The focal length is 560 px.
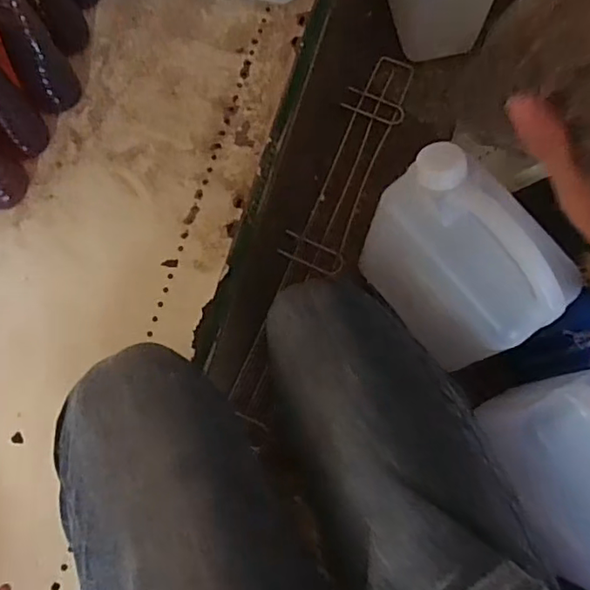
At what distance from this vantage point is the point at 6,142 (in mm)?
582

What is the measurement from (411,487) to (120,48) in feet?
1.93

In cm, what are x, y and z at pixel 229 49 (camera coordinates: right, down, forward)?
(-7.8, -29.8, 67.0)

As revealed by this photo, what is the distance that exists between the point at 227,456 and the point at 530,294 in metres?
0.29

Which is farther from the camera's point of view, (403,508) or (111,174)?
(111,174)

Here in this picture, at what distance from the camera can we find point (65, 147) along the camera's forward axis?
0.65m

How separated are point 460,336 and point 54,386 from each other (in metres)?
0.42

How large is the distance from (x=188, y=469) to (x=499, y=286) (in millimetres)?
312

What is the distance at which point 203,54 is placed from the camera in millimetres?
672

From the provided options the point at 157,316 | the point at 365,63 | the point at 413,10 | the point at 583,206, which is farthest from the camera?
the point at 365,63

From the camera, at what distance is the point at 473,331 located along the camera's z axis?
21.95 inches

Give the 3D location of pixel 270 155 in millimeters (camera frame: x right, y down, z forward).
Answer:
(-27, -161, 639)

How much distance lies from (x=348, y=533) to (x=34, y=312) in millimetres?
383

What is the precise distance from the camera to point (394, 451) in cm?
44.9

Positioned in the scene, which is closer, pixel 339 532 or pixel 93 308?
pixel 339 532

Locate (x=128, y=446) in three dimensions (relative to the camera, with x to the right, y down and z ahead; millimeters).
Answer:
(-119, 108, 416)

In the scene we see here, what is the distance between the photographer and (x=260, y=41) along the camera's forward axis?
671mm

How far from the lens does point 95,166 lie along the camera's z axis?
641mm

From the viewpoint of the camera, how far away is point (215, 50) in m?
0.67

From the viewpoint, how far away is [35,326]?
0.59 metres

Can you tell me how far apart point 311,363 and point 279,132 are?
290 mm

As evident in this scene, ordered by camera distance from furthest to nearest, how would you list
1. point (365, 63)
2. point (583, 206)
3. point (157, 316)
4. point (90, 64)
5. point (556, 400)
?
point (365, 63) > point (90, 64) > point (157, 316) > point (556, 400) > point (583, 206)
